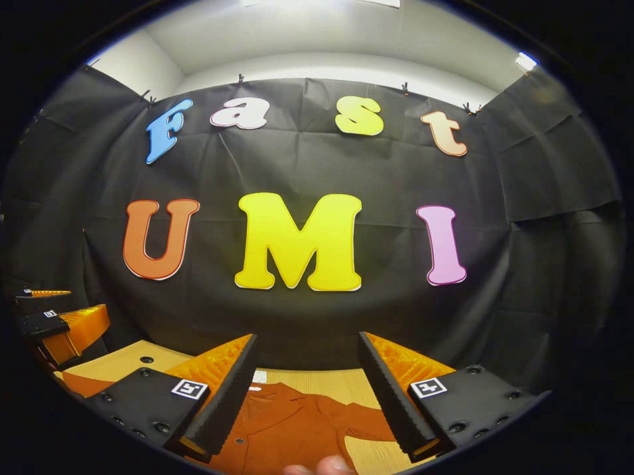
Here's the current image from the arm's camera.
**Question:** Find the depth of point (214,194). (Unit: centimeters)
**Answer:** 58.9 centimeters

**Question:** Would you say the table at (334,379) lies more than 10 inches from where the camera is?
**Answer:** yep

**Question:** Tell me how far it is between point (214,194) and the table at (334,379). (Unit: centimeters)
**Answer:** 77.3 centimeters

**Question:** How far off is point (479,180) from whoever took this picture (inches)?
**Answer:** 27.2 inches

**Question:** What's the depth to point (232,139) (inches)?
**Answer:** 24.9 inches

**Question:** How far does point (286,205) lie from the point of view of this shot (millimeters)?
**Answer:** 600 millimeters

